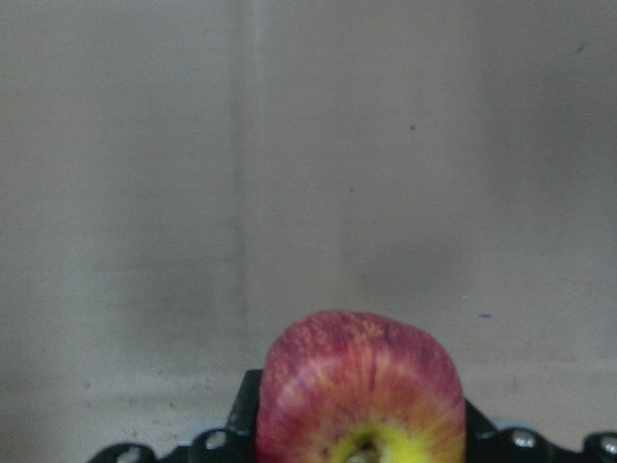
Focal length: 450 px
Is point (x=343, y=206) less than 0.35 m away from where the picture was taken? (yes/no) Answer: Yes.
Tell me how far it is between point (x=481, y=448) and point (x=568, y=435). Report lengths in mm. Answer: 165 mm.
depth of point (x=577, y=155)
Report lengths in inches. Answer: 8.7 in.
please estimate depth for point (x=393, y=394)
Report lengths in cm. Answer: 12.1 cm.
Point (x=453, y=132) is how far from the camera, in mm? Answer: 217 mm.
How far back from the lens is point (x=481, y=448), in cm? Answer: 10.4 cm.
